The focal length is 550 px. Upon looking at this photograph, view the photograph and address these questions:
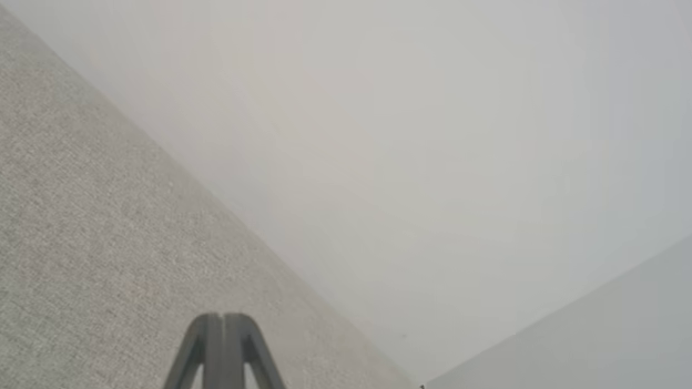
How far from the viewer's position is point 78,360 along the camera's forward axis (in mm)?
199

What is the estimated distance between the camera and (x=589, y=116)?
66.7 centimetres

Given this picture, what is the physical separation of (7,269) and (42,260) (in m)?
0.019

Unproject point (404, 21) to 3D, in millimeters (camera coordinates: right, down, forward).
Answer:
(56, -178, 603)

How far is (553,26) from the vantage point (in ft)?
2.027

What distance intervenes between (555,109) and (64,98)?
0.518 metres

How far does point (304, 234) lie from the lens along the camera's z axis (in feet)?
2.318

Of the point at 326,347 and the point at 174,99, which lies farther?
the point at 174,99

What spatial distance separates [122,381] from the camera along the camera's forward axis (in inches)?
8.25

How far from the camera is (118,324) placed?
22.9 cm

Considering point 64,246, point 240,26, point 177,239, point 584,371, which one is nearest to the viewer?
point 64,246

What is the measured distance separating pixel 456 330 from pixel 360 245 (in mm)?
195

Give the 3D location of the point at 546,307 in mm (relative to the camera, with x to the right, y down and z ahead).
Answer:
(261, 153, 784)

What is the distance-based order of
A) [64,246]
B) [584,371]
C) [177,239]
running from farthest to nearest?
[584,371], [177,239], [64,246]

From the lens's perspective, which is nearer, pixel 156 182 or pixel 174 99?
pixel 156 182

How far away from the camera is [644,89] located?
0.658m

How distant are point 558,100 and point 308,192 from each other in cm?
28.8

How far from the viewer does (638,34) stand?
0.629 m

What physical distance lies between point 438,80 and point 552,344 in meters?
0.431

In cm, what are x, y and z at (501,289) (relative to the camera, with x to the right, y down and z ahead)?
(20.0, 12.7, 76.5)

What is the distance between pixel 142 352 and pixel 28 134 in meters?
0.139

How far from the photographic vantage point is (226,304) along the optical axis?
0.315 meters
